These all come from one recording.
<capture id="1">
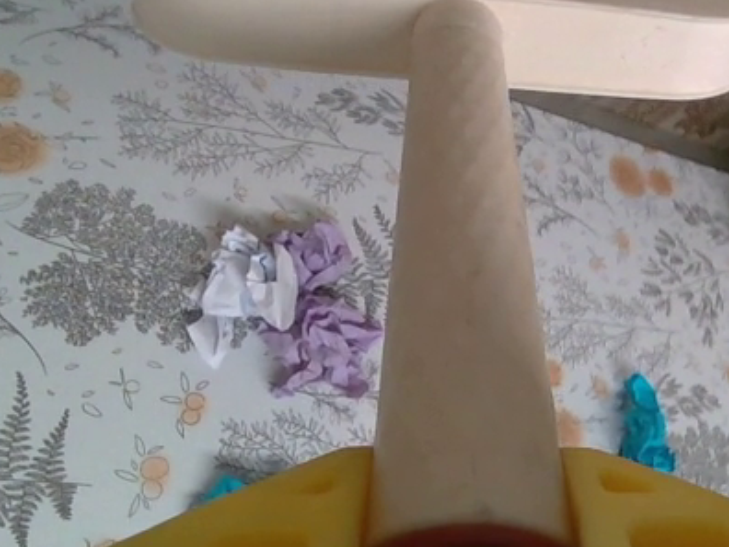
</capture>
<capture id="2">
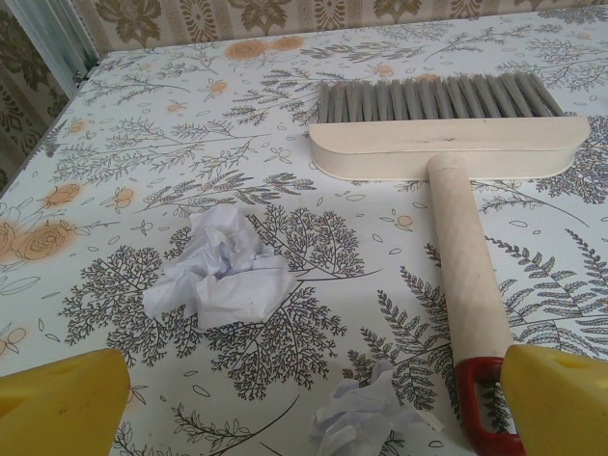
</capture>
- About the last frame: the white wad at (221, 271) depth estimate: 16.3cm
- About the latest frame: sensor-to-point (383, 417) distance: 13.7cm
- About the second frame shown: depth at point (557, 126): 20.9cm
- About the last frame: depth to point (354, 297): 18.0cm
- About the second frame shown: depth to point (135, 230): 22.2cm
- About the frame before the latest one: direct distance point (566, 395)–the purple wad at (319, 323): 19.1cm
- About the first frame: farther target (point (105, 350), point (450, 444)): Point (105, 350)
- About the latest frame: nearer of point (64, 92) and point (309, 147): Point (309, 147)
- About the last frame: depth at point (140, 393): 16.1cm
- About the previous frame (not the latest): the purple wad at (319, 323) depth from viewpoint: 40.9cm
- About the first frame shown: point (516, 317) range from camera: 9.1cm
